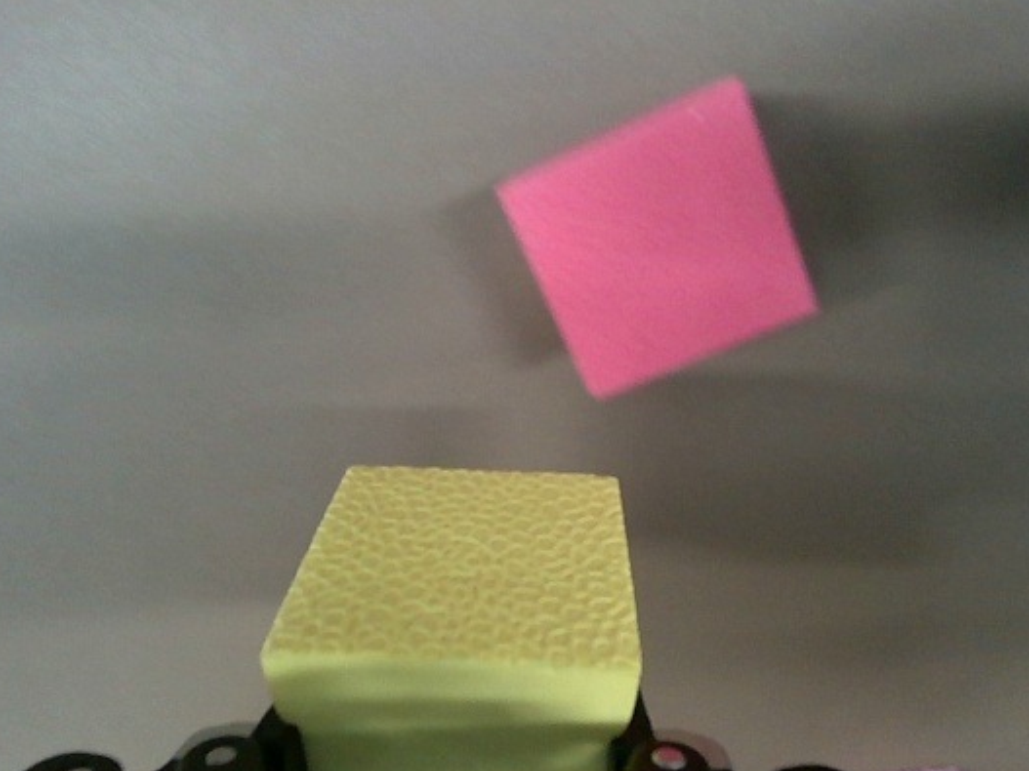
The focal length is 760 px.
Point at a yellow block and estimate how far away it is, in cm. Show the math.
Pixel: (452, 656)
Edge pixels: (266, 676), (639, 676)
Size in pixels = 639 - 266 = 373 px
Physical size ≈ 5.7 cm
Depth = focal length × physical size / size in pixels = 760 × 5.7 / 373 = 11.6 cm
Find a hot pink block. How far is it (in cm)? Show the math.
Pixel: (655, 227)
Edge pixels: (543, 289), (778, 193)
Size in pixels = √((778 - 543)² + (289 - 193)²) = 254 px
Physical size ≈ 5.9 cm
Depth = focal length × physical size / size in pixels = 760 × 5.9 / 254 = 17.7 cm
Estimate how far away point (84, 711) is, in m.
0.330
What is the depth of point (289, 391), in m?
0.266
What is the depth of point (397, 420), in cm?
26.8
